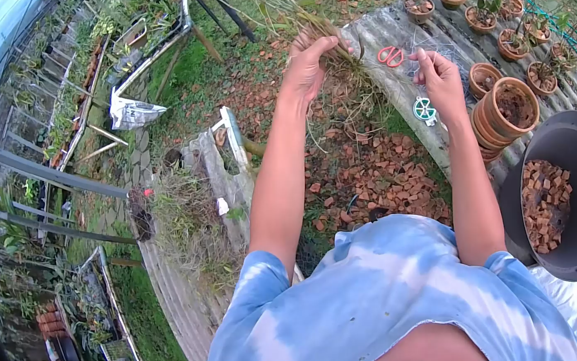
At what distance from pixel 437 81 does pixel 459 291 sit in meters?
0.32

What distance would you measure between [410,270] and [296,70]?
319mm

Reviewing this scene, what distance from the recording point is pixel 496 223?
0.30 meters

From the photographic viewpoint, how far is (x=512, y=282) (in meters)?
0.20

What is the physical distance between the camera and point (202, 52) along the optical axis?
88.84 inches

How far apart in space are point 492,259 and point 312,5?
86.19 inches

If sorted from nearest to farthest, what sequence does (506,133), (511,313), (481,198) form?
(511,313) → (481,198) → (506,133)

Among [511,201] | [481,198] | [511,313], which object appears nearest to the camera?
[511,313]

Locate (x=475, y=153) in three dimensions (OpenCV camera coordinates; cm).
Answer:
(29.6, -4.1, 32.7)

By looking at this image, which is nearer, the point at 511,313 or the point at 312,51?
the point at 511,313

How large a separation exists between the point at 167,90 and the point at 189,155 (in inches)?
58.49

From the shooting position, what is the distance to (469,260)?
0.33 meters

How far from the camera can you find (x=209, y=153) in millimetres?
1181

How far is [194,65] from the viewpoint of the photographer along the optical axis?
218.0 centimetres

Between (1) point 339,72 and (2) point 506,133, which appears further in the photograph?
(2) point 506,133

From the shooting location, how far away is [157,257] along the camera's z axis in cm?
119.3

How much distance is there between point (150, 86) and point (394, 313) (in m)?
2.89

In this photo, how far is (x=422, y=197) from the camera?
1.28 meters

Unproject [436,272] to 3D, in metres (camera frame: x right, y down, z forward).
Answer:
(0.158, 0.107, 0.235)

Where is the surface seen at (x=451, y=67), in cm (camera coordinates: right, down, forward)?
(26.0, -18.6, 32.5)

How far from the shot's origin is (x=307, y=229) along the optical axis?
1.51 metres

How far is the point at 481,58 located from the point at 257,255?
1.10m
